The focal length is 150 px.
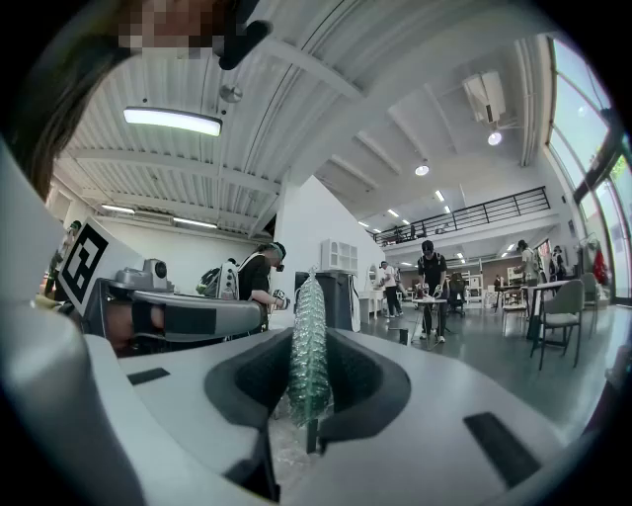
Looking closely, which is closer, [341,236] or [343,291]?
[343,291]

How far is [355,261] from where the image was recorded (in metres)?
3.52

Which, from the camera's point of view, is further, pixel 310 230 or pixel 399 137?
pixel 399 137

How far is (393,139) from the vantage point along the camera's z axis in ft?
13.14

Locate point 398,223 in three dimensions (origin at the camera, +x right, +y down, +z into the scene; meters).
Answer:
(4.908, -1.839, 7.871)

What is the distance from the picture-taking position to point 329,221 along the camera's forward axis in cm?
346.4

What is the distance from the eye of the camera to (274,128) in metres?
1.35

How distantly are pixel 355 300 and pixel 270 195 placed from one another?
234.0 cm

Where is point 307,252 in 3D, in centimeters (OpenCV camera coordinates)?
(-13.7, -5.5, 295.2)

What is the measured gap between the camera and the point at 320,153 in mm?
1494

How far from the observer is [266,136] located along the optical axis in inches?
57.05

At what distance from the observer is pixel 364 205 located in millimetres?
7163

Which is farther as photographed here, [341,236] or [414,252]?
[414,252]

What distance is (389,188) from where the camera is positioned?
6007 mm

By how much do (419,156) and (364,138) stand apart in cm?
228.9

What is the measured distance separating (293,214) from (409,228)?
561.5cm

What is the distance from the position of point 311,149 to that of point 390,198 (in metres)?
5.92

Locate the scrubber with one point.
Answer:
[308, 336]
